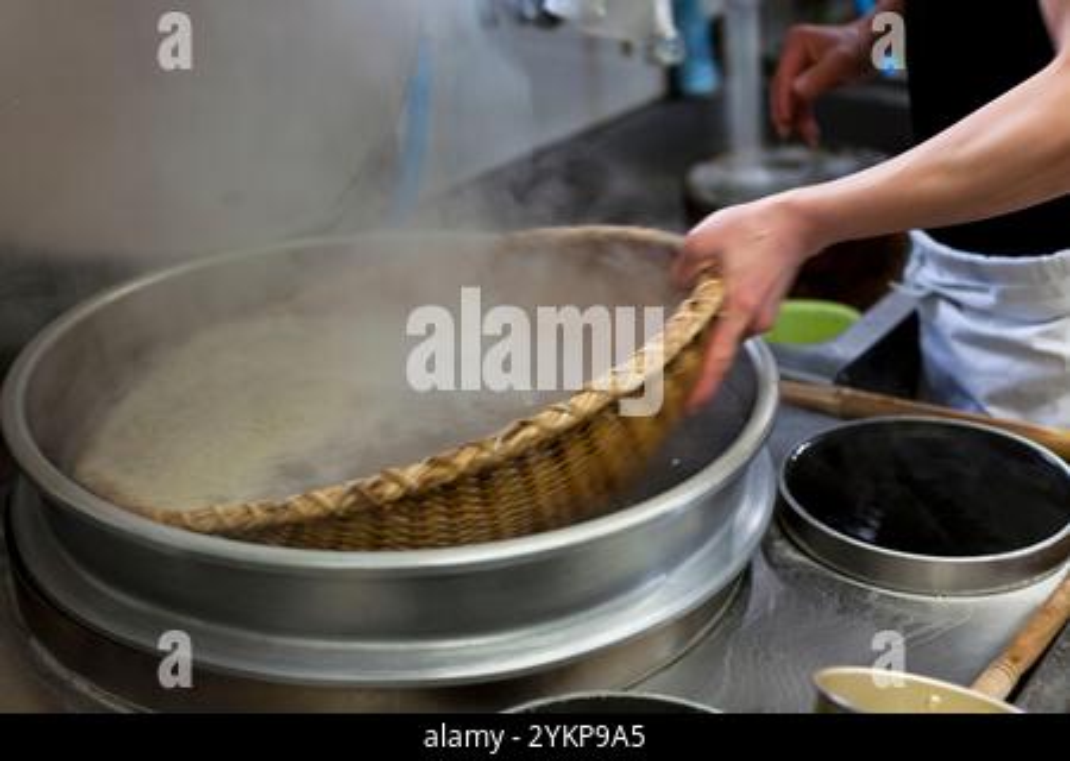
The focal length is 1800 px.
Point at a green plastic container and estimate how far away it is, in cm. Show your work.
Pixel: (812, 322)
Endpoints: (766, 334), (859, 315)
Size in the image = sqrt((859 - 766)^2 + (334 - 315)^2) = 95 px
Actual size: about 12.2 cm
Depth = focal length * actual size / size in the image = 1800 * 12.2 / 95 = 231.2 cm
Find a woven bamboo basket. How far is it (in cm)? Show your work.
Pixel: (498, 462)
Endpoints: (155, 519), (716, 310)
Size in the image = sqrt((716 - 155)^2 + (519 - 310)^2) = 599 px
Actual size: about 45.3 cm
Depth = focal length * actual size / size in the image = 1800 * 45.3 / 599 = 136.1 cm
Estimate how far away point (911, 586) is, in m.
1.520
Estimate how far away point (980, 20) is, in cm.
174.0
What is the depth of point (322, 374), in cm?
175.2
